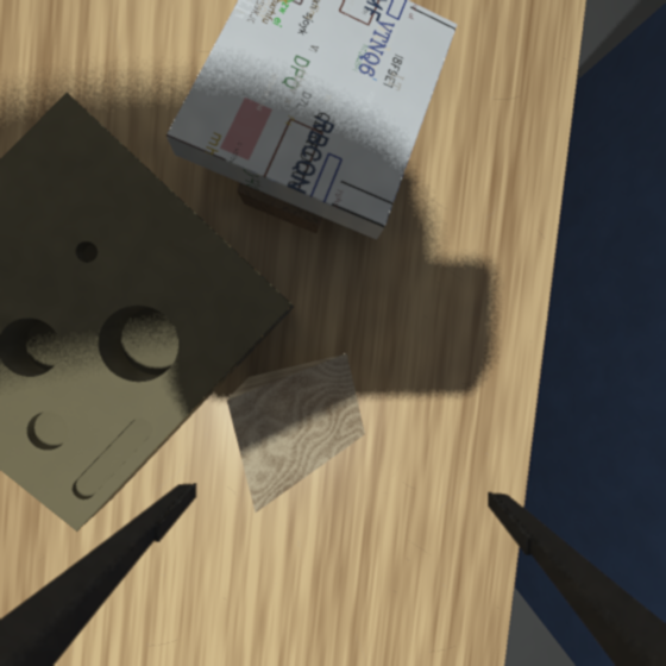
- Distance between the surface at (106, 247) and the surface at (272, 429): 13.1 centimetres
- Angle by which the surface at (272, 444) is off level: 44 deg
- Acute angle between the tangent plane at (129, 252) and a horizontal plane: 0 deg
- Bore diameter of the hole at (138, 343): 4.2 centimetres
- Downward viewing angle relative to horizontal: 85 deg
